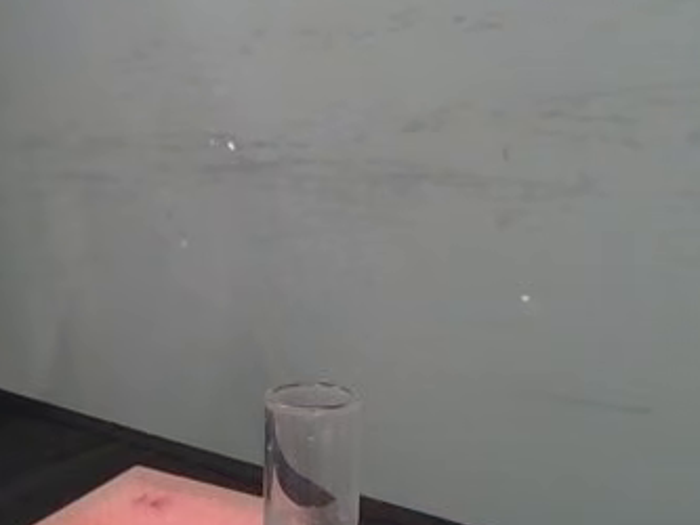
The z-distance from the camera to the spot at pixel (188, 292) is 38.1 inches.
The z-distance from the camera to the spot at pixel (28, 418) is 26.2 inches.
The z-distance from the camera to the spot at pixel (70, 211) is 41.4 inches.
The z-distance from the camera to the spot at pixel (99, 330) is 42.3 inches.
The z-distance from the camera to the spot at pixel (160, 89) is 36.2 inches.
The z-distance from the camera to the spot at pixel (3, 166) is 43.7 inches.
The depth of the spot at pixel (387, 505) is 20.3 inches.
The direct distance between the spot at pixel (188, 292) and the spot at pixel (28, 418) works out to 12.9 inches.
